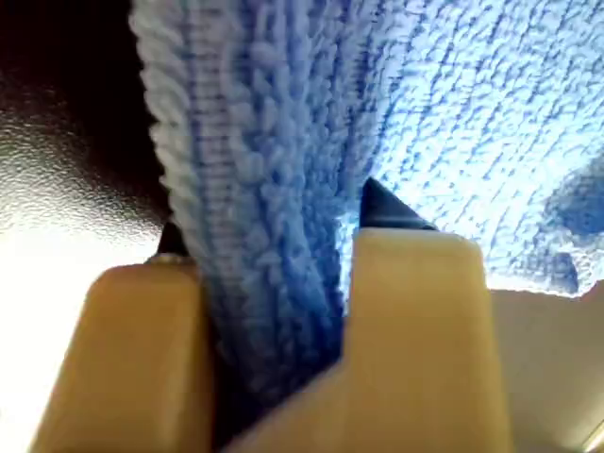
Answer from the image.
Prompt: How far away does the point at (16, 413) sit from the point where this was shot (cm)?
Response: 18.6 centimeters

